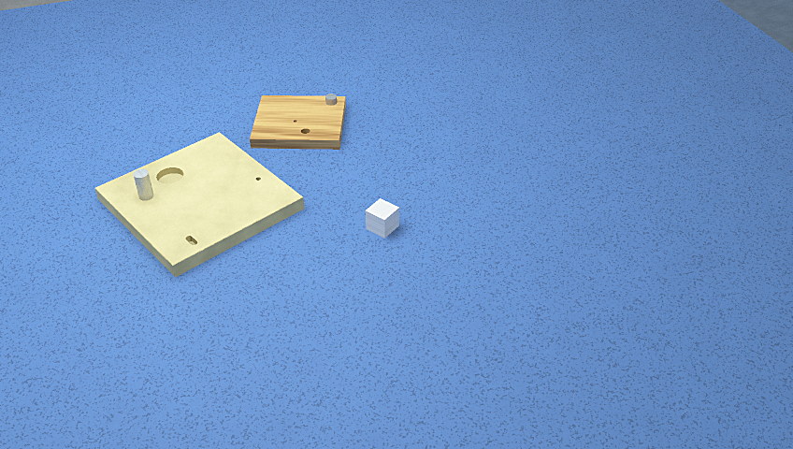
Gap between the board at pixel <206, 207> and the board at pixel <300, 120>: 0.7 inches
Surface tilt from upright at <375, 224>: 0 degrees
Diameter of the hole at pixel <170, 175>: 1.1 inches
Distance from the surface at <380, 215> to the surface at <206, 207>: 6.7 inches
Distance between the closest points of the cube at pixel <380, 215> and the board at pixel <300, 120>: 4.8 inches
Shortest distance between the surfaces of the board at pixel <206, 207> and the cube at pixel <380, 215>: 2.7 inches
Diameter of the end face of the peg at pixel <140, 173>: 0.6 inches
